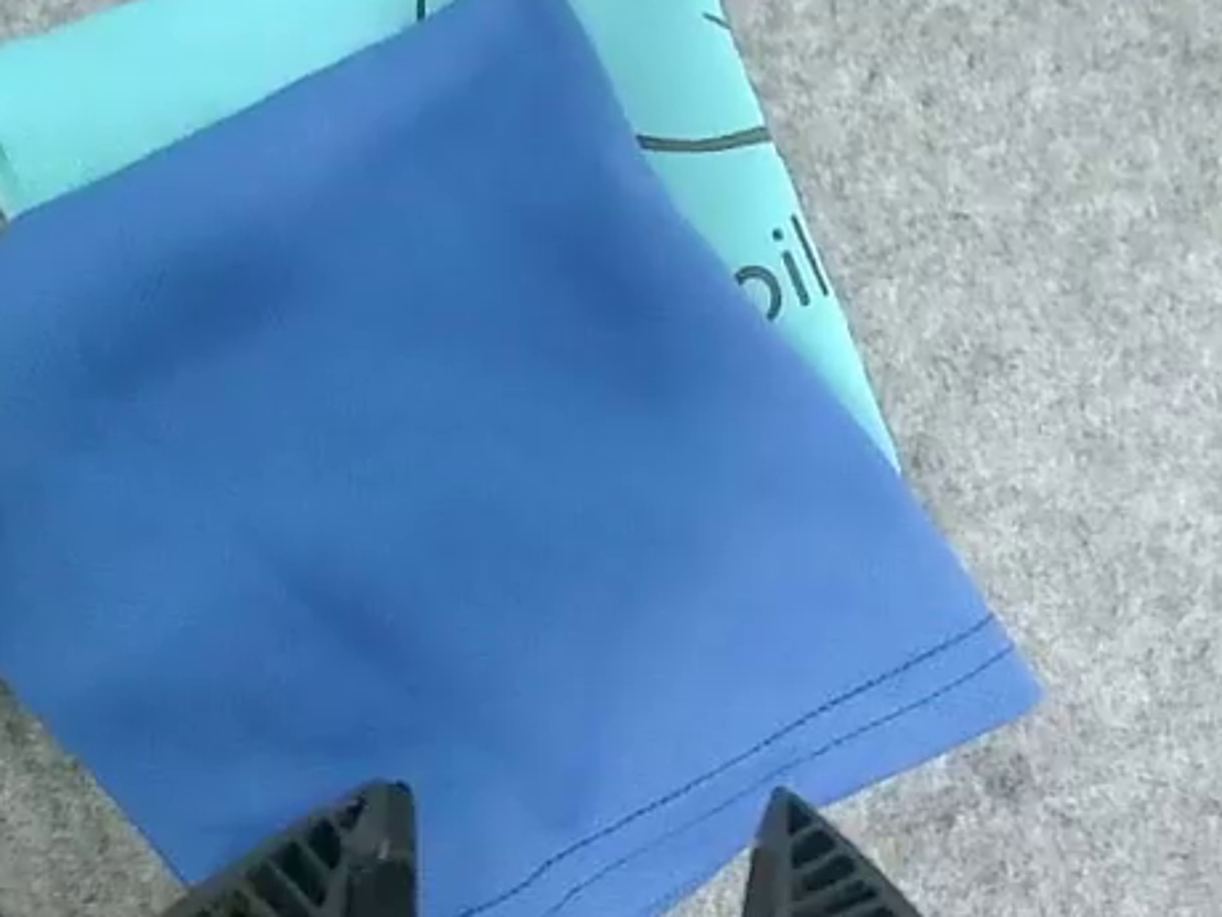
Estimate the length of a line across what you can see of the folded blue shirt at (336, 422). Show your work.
Real span: about 15.9 cm
Opposite edges: (151, 158), (671, 900)
Apparent span = sqrt((671 - 151)^2 + (900 - 158)^2) = 906 px
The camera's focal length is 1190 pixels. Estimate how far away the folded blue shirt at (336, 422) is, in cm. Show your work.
Distance = focal length * real span / apparent span = 1190 * 15.9 / 906 = 20.9 cm
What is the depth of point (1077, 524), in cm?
29.5
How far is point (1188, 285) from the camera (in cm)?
30.3
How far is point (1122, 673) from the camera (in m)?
0.299
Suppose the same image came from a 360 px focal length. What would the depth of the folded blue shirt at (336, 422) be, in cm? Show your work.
Distance = focal length * real span / apparent span = 360 * 15.9 / 906 = 6.3 cm
